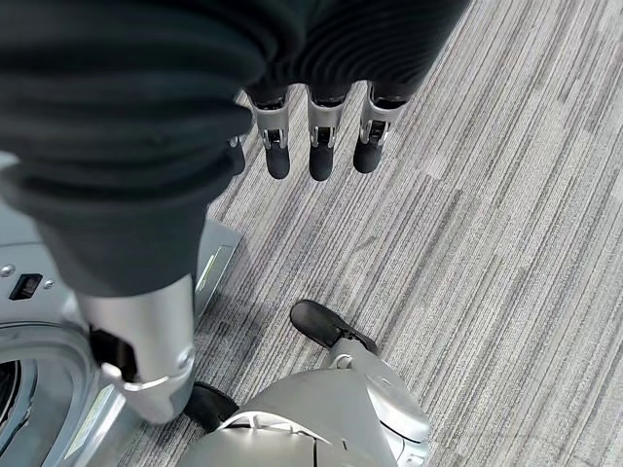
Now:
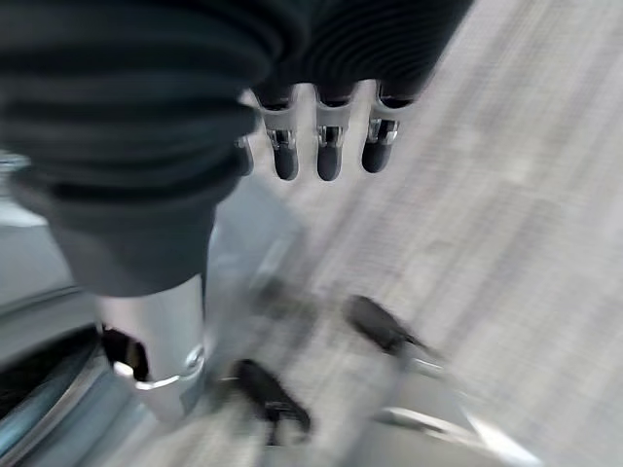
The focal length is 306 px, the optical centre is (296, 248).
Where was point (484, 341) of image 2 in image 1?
[423, 326]
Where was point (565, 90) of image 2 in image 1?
[469, 88]
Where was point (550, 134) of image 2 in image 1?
[460, 129]
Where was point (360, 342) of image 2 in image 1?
[311, 344]
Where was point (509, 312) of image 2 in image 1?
[442, 297]
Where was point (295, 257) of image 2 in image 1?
[238, 268]
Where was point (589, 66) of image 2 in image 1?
[489, 63]
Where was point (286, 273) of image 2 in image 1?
[231, 287]
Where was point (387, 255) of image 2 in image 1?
[327, 256]
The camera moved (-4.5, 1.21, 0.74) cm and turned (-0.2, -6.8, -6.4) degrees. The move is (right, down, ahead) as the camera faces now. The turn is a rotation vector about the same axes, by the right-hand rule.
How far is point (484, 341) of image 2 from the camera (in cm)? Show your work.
Match in image 1: (423, 326)
Lens distortion: small
Corrected for the turn = (423, 326) rotated by (0.2, 6.8, 6.4) degrees = (458, 346)
Parallax in x = 458 - 484 = -26 px
Pixels from centre = 458 - 296 = 162 px
Depth = (focal length * move right - pixels from centre * move ahead) / parallax = (306 * (-4.5) - 162 * 0.74) / (-26) = (-1377 - 119.88) / (-26) = -1496.88 / (-26) = 57.6 cm
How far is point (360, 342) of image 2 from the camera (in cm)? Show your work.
Match in image 1: (311, 344)
Lens distortion: small
Corrected for the turn = (311, 344) rotated by (0.2, 6.8, 6.4) degrees = (337, 347)
Parallax in x = 337 - 360 = -23 px
Pixels from centre = 337 - 296 = 41 px
Depth = (focal length * move right - pixels from centre * move ahead) / parallax = (306 * (-4.5) - 41 * 0.74) / (-23) = (-1377 - 30.34) / (-23) = -1407.34 / (-23) = 61.2 cm
